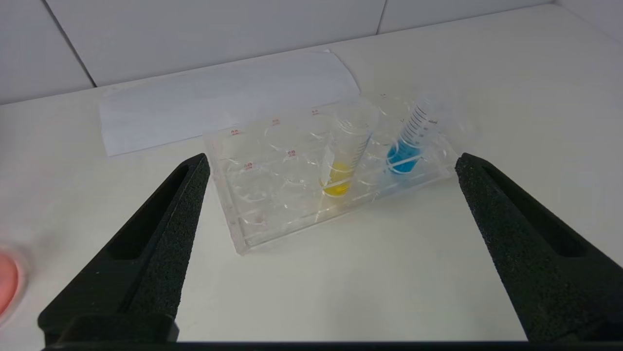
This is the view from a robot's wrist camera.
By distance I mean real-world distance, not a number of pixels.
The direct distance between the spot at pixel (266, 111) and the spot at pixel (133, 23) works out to 17.3 cm.
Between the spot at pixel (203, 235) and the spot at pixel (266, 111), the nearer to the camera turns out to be the spot at pixel (203, 235).
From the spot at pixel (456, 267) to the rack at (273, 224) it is 17.8 cm.
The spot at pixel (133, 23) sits 34.2 cm from the camera.
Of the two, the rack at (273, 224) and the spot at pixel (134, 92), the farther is the spot at pixel (134, 92).
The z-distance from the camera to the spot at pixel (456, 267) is 29.5 cm.
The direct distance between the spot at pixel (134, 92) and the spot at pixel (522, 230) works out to 40.3 cm.
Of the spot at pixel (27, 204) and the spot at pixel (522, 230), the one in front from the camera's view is the spot at pixel (522, 230).
